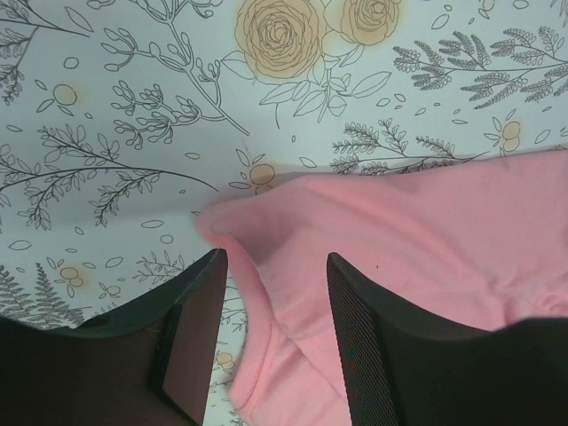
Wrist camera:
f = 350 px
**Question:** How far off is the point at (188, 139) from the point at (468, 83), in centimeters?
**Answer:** 14.1

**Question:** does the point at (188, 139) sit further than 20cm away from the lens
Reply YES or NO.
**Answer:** NO

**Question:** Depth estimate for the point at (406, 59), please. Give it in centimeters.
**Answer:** 16.3

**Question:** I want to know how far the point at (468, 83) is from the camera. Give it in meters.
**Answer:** 0.173

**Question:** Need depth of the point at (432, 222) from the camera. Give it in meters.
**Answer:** 0.198

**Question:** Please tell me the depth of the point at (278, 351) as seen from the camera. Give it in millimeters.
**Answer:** 236

